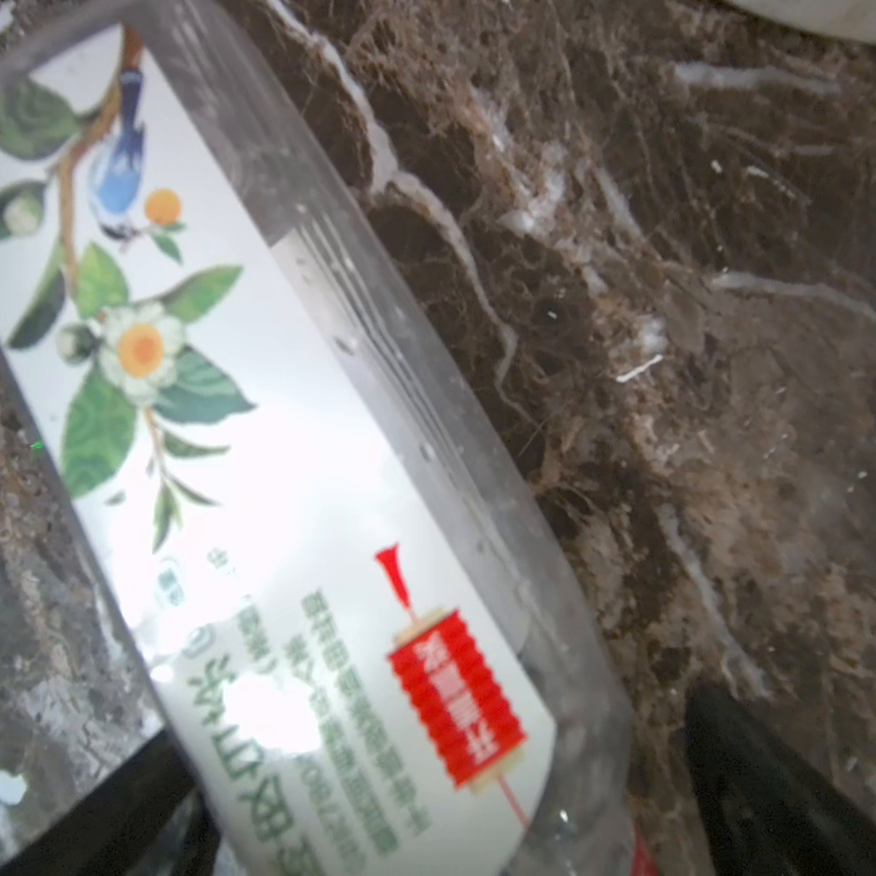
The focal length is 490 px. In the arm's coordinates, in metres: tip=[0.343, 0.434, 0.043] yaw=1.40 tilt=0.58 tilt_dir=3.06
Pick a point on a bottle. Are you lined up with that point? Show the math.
Bottle: pixel (332, 570)
Going straight down, the gripper lands at: (455, 713)
Gap right in the image: about -0.014 m
Gap up in the image: about 0.030 m
Image right, in the arm's axes = (cos(yaw), sin(yaw)) = (cos(1.40), sin(1.40)) = (0.170, 0.985)
Image up, in the arm's axes = (-sin(yaw), cos(yaw)) = (-0.985, 0.170)
Move = gap right * image right + gap up * image up = -0.014 * (0.170, 0.985) + 0.030 * (-0.985, 0.170) = (-0.032, -0.009) m
Target = tip + move = (0.343, 0.434) + (-0.032, -0.009) = (0.311, 0.425) m
Distance to move = sqrt((-0.032)^2 + (-0.009)^2) = 0.033 m
Lined up (within 0.02 m)? 0.033 >= 0.02, so no
